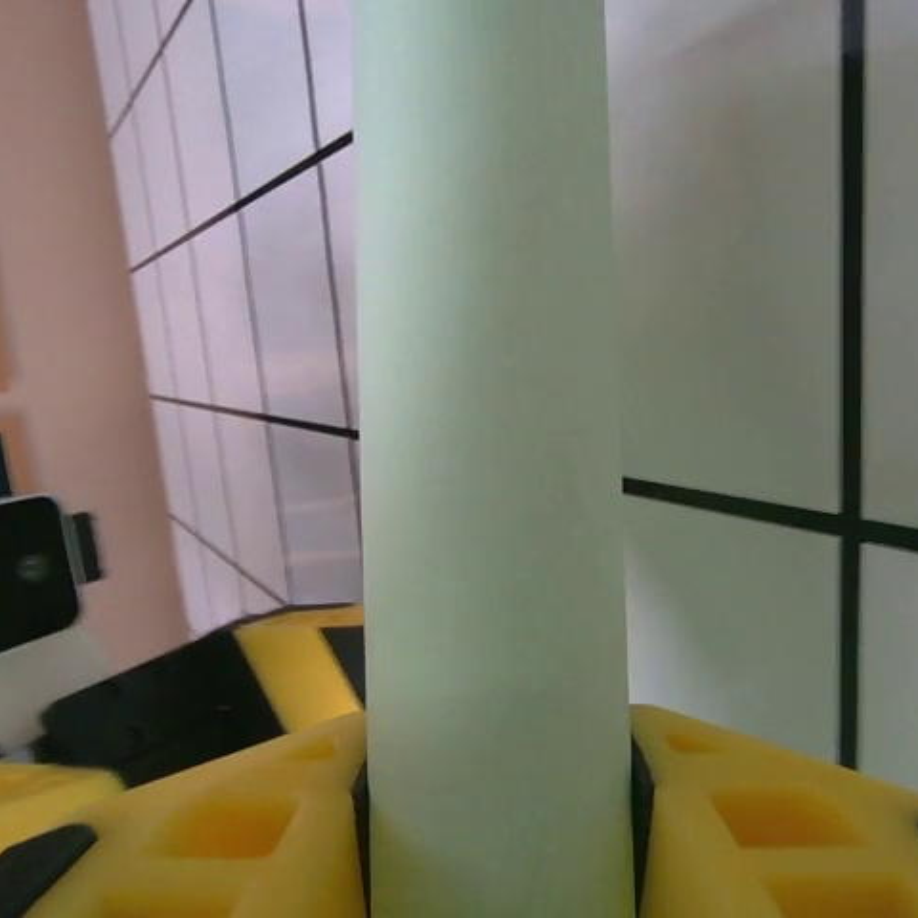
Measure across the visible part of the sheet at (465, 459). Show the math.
True span ≈ 2.4 cm
Endpoints: (362, 462), (620, 455)
Span in pixels = sqrt((620 - 362)^2 + (462 - 455)^2) = 258 px
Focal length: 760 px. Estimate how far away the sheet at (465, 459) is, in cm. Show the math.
Distance = focal length * true span / span in pixels = 760 * 2.4 / 258 = 7.1 cm
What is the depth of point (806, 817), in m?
0.070
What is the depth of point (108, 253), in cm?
61.6
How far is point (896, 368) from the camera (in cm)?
11.2
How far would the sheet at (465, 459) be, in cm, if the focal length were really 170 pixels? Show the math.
Distance = focal length * true span / span in pixels = 170 * 2.4 / 258 = 1.6 cm
